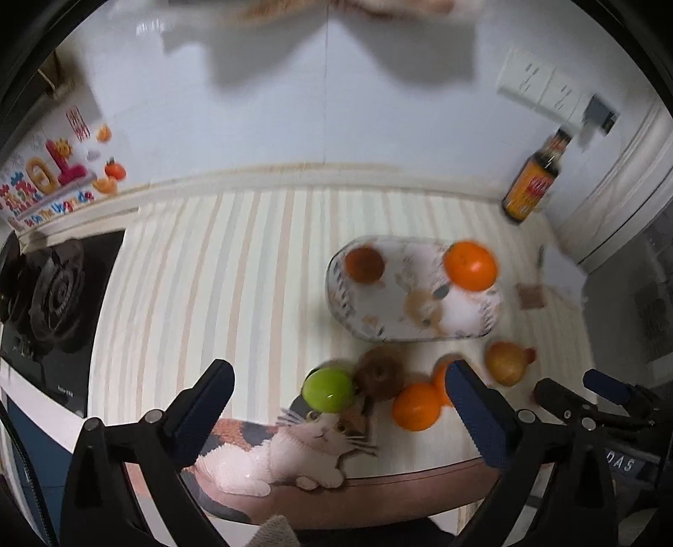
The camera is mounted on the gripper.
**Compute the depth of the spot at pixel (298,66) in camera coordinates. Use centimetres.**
25.4 centimetres

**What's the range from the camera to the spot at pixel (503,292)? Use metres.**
0.387 metres

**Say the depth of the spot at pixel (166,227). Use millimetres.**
416 millimetres

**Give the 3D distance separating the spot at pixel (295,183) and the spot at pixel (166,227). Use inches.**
10.6 inches

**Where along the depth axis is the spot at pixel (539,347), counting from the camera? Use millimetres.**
343 millimetres

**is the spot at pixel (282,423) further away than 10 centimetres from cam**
yes

